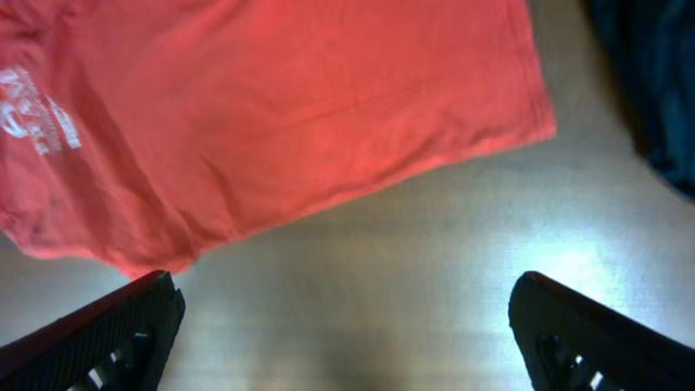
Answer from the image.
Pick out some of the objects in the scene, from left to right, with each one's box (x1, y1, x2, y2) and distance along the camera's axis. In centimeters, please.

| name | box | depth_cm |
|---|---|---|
| red t-shirt | [0, 0, 555, 277] | 40.2 |
| dark blue cloth | [587, 0, 695, 200] | 25.5 |

